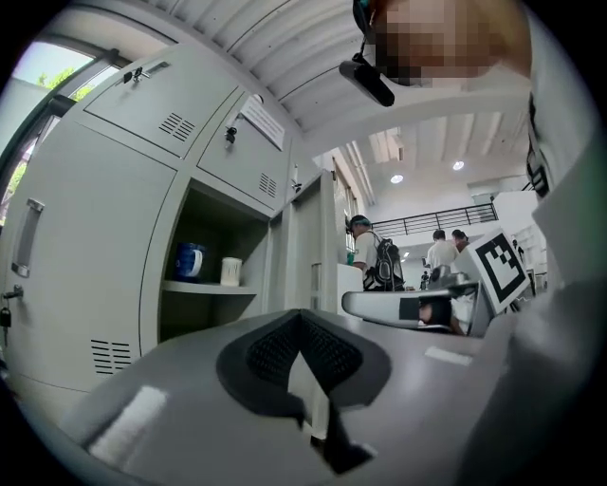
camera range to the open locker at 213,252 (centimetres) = 60.1
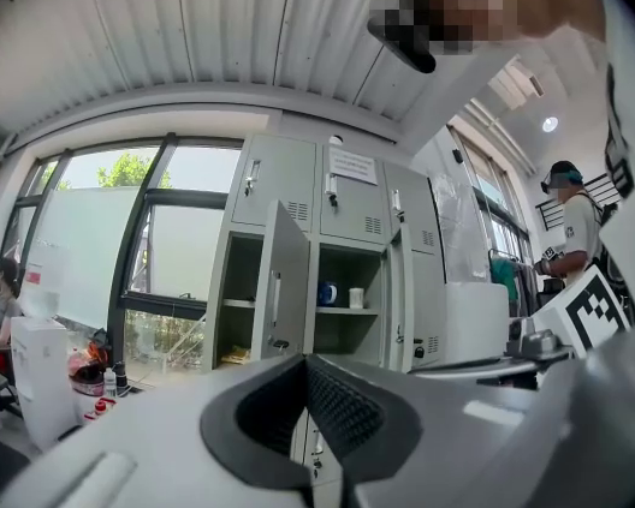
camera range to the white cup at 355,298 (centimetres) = 65.2
